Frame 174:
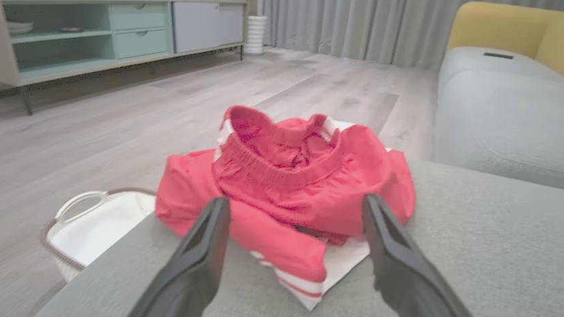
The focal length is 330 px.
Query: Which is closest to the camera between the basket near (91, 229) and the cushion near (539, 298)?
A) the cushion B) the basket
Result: A) the cushion
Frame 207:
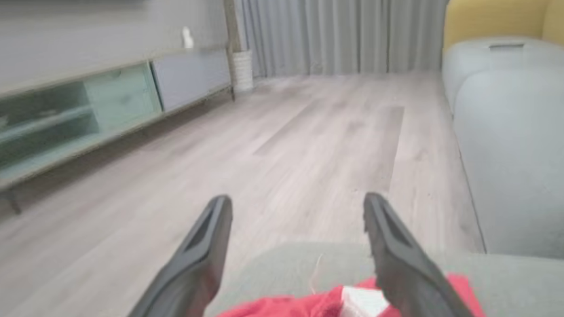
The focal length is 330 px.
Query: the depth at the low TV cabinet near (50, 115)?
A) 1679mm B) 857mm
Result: A) 1679mm
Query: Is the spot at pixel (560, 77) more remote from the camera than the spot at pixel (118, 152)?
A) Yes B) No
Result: B) No
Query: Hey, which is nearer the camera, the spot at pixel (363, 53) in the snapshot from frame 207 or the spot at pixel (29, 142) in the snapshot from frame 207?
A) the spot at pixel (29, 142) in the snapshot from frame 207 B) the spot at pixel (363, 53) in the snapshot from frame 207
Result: A) the spot at pixel (29, 142) in the snapshot from frame 207
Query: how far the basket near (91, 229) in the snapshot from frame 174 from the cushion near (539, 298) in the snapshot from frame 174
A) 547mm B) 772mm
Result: B) 772mm
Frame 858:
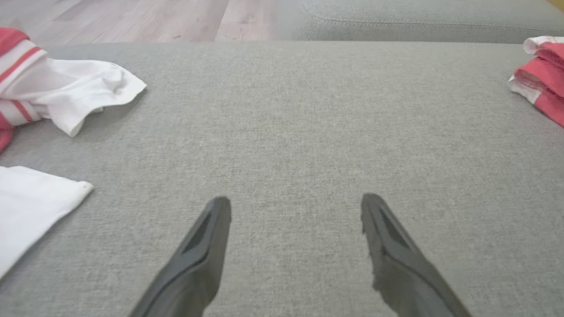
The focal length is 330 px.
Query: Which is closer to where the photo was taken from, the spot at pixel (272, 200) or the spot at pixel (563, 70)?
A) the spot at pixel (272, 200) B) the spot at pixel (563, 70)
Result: A) the spot at pixel (272, 200)
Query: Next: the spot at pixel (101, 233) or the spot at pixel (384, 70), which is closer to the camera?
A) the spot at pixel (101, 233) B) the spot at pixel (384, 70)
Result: A) the spot at pixel (101, 233)
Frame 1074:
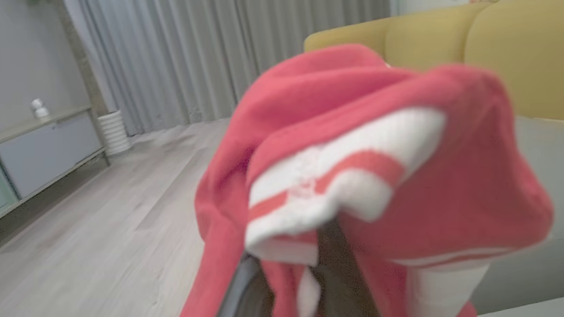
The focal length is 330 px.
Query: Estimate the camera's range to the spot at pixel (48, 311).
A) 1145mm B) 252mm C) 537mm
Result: A) 1145mm
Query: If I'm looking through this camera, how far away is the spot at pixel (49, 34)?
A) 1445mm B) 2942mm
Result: B) 2942mm
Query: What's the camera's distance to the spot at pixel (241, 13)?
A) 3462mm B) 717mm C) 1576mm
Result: A) 3462mm
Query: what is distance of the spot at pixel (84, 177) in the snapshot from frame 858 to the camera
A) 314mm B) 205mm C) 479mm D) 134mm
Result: B) 205mm
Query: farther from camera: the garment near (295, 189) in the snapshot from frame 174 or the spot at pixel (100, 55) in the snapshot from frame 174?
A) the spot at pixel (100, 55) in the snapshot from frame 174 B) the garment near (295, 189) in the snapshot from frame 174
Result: A) the spot at pixel (100, 55) in the snapshot from frame 174
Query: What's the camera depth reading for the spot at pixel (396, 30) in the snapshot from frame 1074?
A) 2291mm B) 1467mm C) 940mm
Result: A) 2291mm
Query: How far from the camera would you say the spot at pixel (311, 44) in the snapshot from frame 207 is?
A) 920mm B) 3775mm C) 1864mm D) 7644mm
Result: B) 3775mm
